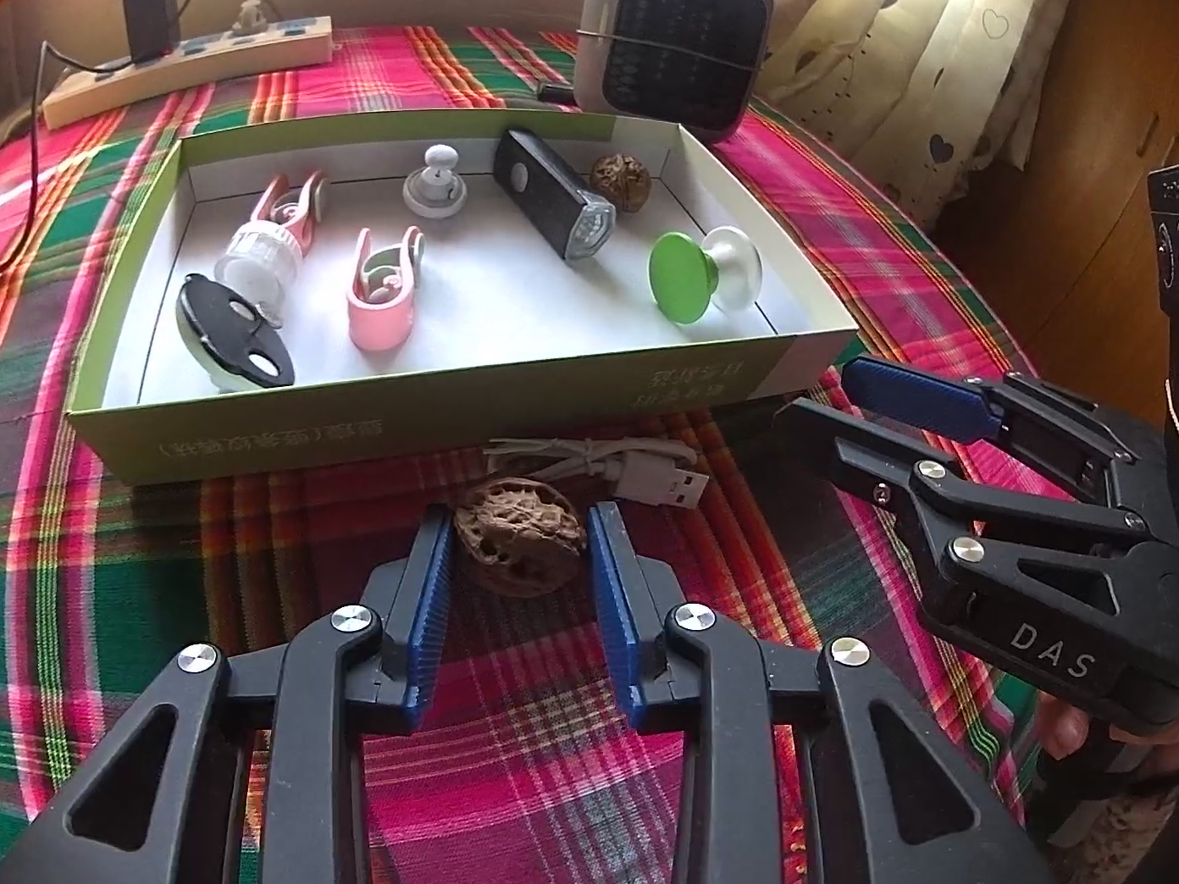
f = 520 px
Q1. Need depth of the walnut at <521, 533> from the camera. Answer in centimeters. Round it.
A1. 10

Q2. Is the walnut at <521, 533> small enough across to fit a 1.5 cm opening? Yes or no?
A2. No.

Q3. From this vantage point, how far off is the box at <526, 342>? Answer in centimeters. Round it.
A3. 17

